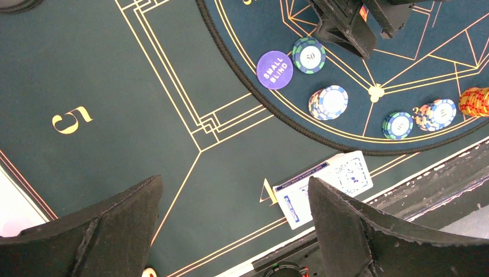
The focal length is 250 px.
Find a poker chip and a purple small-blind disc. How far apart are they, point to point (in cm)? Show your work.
Poker chip: pixel (308, 49), depth ≈ 30.5 cm
Purple small-blind disc: pixel (274, 66), depth ≈ 31.0 cm
Gap across the image ≈ 4.6 cm
Depth gap = 31.0 - 30.5 = 0.5 cm
Distance = √(gap across the image² + depth gap²) = √(4.6² + 0.5²) = 4.6 cm
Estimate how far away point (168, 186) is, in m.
0.34
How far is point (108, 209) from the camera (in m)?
0.09
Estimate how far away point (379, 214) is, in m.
0.09
